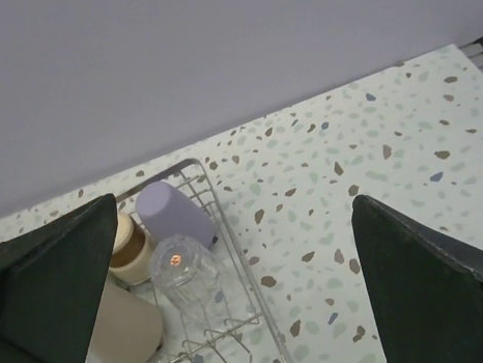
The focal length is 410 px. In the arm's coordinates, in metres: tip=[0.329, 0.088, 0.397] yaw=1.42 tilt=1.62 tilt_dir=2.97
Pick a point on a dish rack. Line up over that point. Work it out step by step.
Dish rack: at (232, 357)
Going straight down, the gripper lands: below the picture
Error right in the picture ≈ -0.149 m
Error up in the picture ≈ 0.068 m
Picture right, in the arm's axes = (cos(yaw), sin(yaw)) = (cos(1.42), sin(1.42)) = (0.150, 0.989)
Picture up, in the arm's axes = (-sin(yaw), cos(yaw)) = (-0.989, 0.150)
Move = error right × picture right + error up × picture up = -0.149 × (0.150, 0.989) + 0.068 × (-0.989, 0.150) = (-0.090, -0.137) m
Target = tip + move = (0.329, 0.088) + (-0.090, -0.137) = (0.239, -0.049) m
Distance to move = √((-0.090)² + (-0.137)²) = 0.164 m
Lined up before the move (within 0.02 m)? 0.164 ≥ 0.02, so no
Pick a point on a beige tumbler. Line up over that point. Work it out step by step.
Beige tumbler: at (129, 329)
Going straight down, the gripper lands: below the picture
Error right in the picture ≈ -0.241 m
Error up in the picture ≈ 0.084 m
Picture right, in the arm's axes = (cos(yaw), sin(yaw)) = (cos(1.42), sin(1.42)) = (0.150, 0.989)
Picture up, in the arm's axes = (-sin(yaw), cos(yaw)) = (-0.989, 0.150)
Move = error right × picture right + error up × picture up = -0.241 × (0.150, 0.989) + 0.084 × (-0.989, 0.150) = (-0.119, -0.226) m
Target = tip + move = (0.329, 0.088) + (-0.119, -0.226) = (0.210, -0.138) m
Distance to move = √((-0.119)² + (-0.226)²) = 0.255 m
Lined up before the move (within 0.02 m)? 0.255 ≥ 0.02, so no
